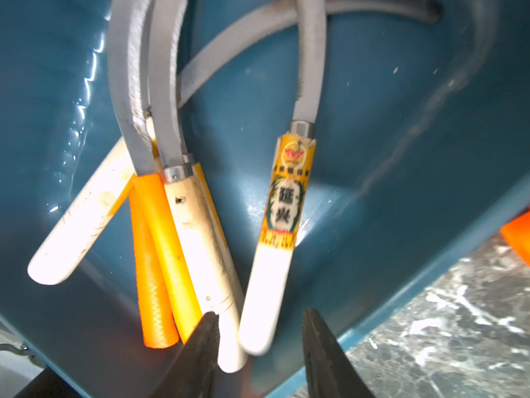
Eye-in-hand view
Query: The shallow dark teal plastic tray at (451, 126) sits on which side of the fingers, left or right?
Result: Right.
Query: State the distance between the gripper fingertips and the orange-handled sickle at (149, 185). (in centimeters)
Result: 9.7 centimeters.
Query: I want to know how far the shallow dark teal plastic tray at (451, 126) is from the camera. (in centimeters)
Result: 11.7 centimeters.
Query: Which direction, up or down in its own view, must the hand go to point right at the shallow dark teal plastic tray at (451, 126)?
Result: Up.
